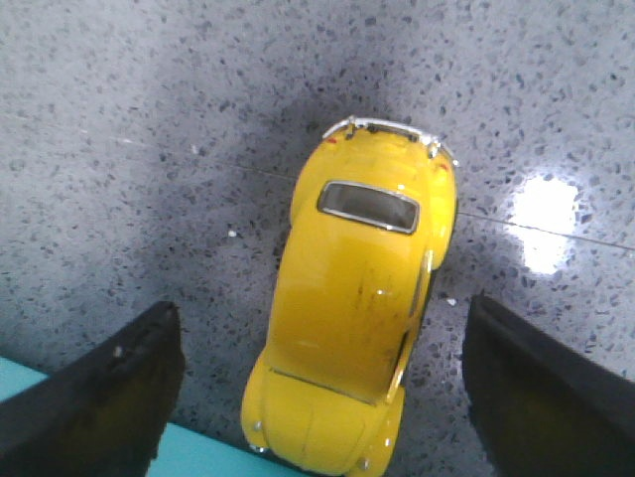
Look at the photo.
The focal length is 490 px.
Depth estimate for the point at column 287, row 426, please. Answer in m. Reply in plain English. The distance between the camera and the point at column 287, row 426 comes out to 0.135 m.
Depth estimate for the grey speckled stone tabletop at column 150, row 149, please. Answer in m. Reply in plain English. The distance between the camera and the grey speckled stone tabletop at column 150, row 149 comes out to 0.166 m.
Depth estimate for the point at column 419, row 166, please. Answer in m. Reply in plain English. The distance between the camera and the point at column 419, row 166 comes out to 0.130 m.
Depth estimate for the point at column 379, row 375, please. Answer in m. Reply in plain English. The distance between the camera and the point at column 379, row 375 comes out to 0.120 m.
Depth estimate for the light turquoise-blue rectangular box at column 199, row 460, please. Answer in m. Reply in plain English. The distance between the camera and the light turquoise-blue rectangular box at column 199, row 460 comes out to 0.156 m.
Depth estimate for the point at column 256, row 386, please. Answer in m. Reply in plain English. The distance between the camera and the point at column 256, row 386 comes out to 0.141 m.
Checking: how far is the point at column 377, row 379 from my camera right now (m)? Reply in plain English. The distance from the camera to the point at column 377, row 379 is 0.121 m.
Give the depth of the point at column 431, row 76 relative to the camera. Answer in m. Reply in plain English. In camera coordinates, the point at column 431, row 76 has a depth of 0.147 m.
